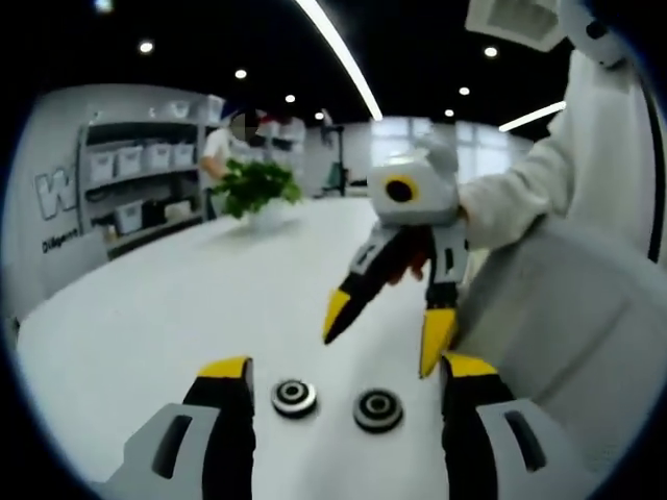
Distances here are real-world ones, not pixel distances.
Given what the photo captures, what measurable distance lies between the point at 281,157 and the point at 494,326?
4.278 metres

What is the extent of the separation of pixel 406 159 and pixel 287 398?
22.8cm

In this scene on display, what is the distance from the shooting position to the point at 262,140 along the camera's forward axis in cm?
318.0

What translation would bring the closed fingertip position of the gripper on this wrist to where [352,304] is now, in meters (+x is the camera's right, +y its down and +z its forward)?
(0.005, -0.019, 0.062)

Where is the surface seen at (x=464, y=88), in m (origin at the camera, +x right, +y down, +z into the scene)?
(2.300, -3.173, 2.785)

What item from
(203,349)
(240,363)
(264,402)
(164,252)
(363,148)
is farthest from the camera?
(363,148)

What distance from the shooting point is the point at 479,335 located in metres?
0.219

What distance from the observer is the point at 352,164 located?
16.755 feet

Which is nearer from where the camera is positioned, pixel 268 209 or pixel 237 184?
pixel 237 184

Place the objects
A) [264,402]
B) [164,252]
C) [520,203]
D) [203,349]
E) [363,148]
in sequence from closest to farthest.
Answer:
[264,402], [520,203], [203,349], [164,252], [363,148]

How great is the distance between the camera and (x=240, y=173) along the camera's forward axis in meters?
0.749

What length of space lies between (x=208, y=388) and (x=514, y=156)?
6176 millimetres

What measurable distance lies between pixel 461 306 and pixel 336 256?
0.341m

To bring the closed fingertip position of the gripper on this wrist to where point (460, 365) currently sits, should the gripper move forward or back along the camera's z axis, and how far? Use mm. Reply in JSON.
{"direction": "back", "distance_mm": 27}

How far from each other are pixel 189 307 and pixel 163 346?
10.9cm

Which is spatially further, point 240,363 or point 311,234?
point 311,234

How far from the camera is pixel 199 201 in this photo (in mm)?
2468

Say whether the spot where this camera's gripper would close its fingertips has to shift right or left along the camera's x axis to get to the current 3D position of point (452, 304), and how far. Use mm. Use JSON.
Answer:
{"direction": "right", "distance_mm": 75}

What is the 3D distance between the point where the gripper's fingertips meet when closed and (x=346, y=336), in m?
0.165

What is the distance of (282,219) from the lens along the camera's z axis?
107.5 cm

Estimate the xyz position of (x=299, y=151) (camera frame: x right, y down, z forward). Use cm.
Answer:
(-91.4, -224.1, 430.9)

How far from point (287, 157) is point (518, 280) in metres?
4.399

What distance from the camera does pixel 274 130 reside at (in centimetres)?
323.1

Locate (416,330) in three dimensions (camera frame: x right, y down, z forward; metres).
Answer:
(0.101, 0.102, 0.279)

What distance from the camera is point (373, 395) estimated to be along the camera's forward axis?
16.9 cm

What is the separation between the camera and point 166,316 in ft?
0.958
